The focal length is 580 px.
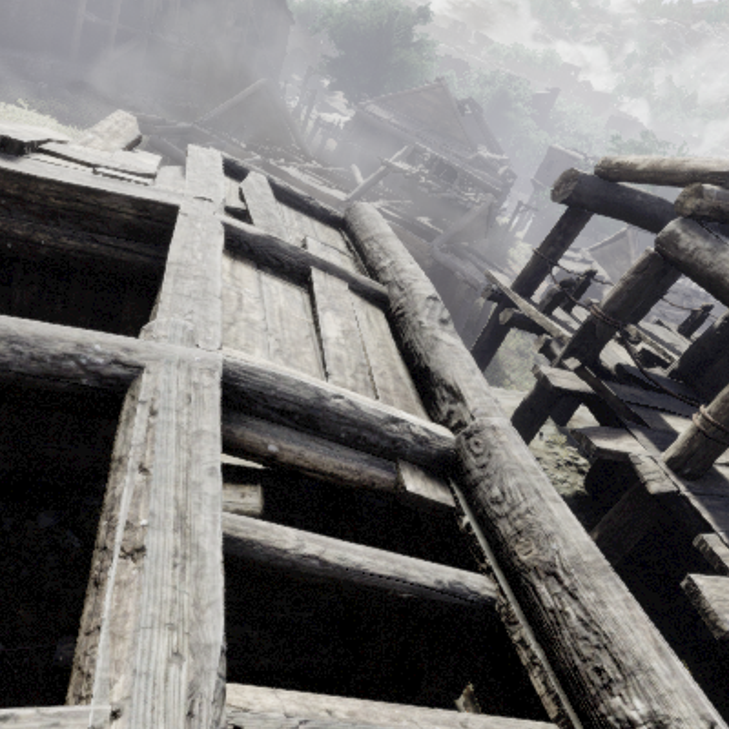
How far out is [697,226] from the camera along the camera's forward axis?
23.5 feet

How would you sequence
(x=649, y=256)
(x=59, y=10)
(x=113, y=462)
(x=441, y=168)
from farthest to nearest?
(x=59, y=10) → (x=441, y=168) → (x=649, y=256) → (x=113, y=462)

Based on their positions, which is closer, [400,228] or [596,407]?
[596,407]

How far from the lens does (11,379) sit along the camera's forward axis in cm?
272

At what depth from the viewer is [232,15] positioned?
41717 mm

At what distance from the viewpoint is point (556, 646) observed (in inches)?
114

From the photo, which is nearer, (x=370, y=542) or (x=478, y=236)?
(x=370, y=542)

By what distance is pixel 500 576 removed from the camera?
331cm

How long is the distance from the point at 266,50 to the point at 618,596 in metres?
56.7

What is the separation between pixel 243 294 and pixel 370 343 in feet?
3.72

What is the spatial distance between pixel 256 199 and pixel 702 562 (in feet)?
25.2

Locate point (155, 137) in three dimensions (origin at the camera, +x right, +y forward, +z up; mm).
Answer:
(-9607, 25853, 10448)

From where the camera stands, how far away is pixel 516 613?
3.12 metres

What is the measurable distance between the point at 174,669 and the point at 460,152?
4238cm

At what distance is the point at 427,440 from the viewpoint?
3.89m

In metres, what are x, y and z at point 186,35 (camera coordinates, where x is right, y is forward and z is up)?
(-13.16, 41.29, 24.33)

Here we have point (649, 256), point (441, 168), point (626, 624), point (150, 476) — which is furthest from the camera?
point (441, 168)

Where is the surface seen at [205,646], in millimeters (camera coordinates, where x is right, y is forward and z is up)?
(-511, 1883, -890)

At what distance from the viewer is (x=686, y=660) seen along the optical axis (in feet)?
25.8

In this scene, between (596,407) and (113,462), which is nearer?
(113,462)

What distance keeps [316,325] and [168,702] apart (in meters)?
3.23

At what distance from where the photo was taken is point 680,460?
21.5ft

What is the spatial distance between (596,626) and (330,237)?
5220mm
